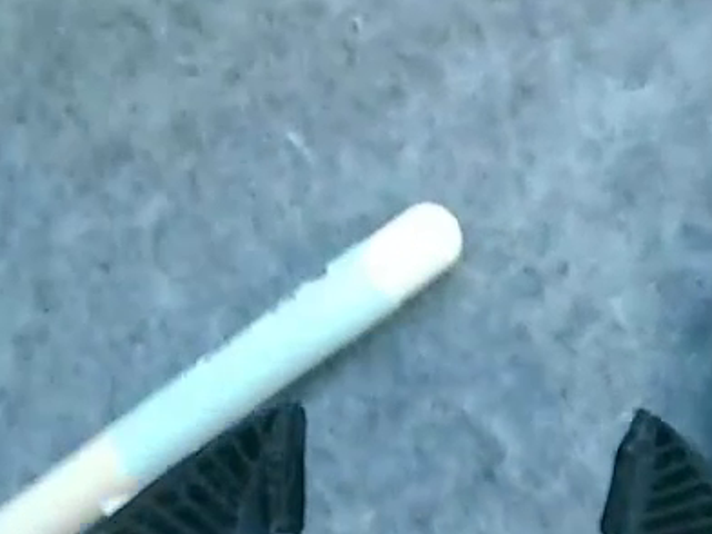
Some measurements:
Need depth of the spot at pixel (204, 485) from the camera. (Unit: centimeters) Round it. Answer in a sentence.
From the viewpoint of this photo, the spot at pixel (204, 485) is 11 centimeters away.
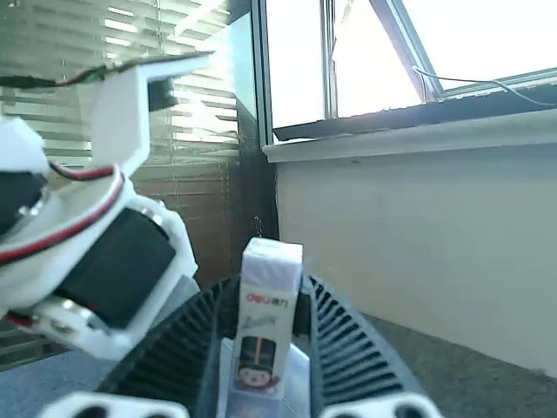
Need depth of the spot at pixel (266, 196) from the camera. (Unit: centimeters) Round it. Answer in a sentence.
From the viewpoint of this photo, the spot at pixel (266, 196) is 77 centimeters away.
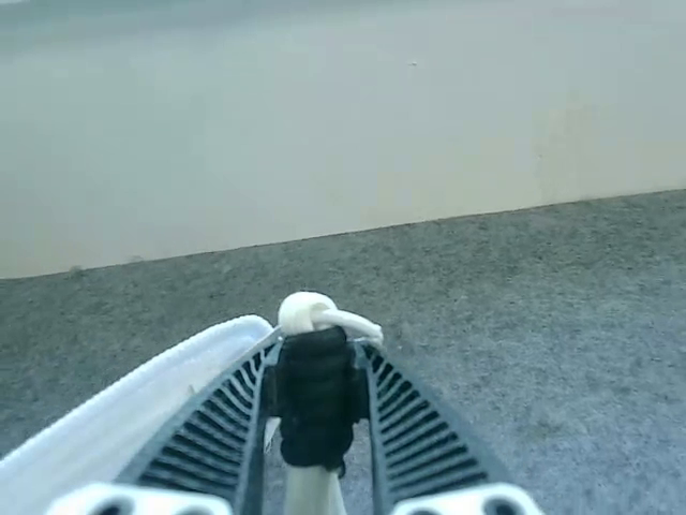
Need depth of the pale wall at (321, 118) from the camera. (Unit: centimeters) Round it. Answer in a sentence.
From the viewpoint of this photo, the pale wall at (321, 118) is 43 centimeters away.
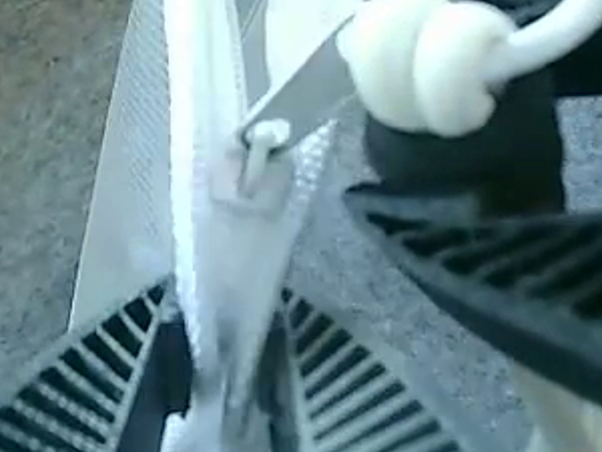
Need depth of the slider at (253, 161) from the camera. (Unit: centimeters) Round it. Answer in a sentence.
From the viewpoint of this photo, the slider at (253, 161) is 13 centimeters away.
